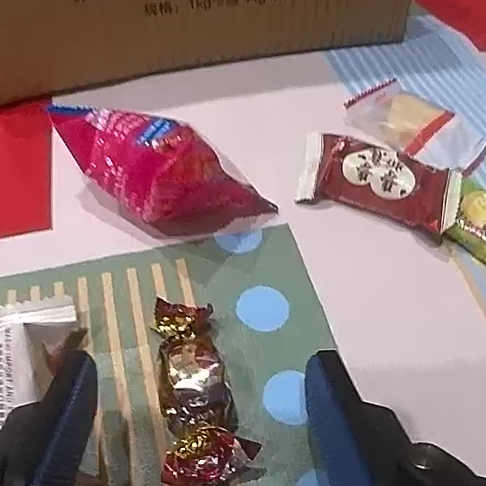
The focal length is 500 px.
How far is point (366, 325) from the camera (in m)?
0.152
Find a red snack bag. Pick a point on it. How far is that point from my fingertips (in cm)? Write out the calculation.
Where the fingertips would meet: pixel (199, 364), depth ≈ 13.1 cm
Red snack bag: pixel (154, 163), depth ≈ 15.8 cm
Forward = object depth - fingertip depth = 15.8 - 13.1 = 2.7 cm
Right of the fingertips ≈ -1.4 cm
Down from the fingertips ≈ -5.7 cm
Distance = √(forward² + right² + down²) = √(2.7² + (-1.4)² + (-5.7)²) = 6.5 cm
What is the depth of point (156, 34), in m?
0.225
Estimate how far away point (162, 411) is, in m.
0.132
